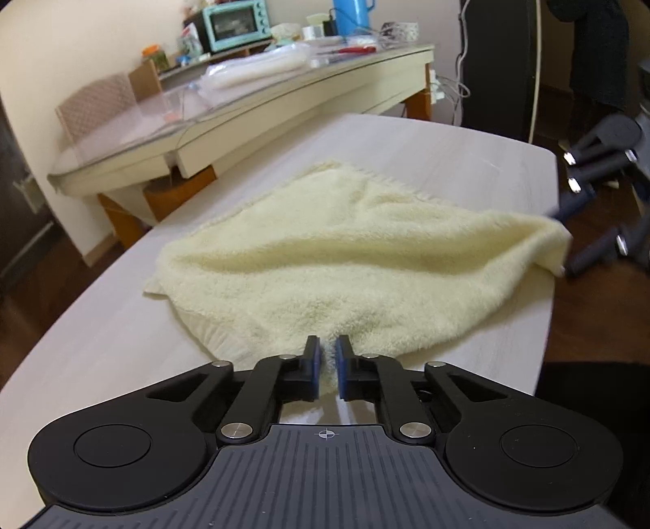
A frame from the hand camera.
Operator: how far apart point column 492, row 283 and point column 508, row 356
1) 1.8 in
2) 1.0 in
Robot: 1)
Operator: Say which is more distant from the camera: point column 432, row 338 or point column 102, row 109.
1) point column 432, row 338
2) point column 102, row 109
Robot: 2)
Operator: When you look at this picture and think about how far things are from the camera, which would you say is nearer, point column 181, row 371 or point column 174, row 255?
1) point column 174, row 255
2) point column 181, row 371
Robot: 2)
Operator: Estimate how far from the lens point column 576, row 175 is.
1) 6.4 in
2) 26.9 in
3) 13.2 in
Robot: 1)
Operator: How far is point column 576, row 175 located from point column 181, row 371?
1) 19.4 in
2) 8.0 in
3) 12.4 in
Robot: 3)
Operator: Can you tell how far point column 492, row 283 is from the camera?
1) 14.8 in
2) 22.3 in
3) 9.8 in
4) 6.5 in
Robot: 4)
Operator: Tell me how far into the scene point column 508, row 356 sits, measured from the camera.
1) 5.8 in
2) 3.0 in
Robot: 1)
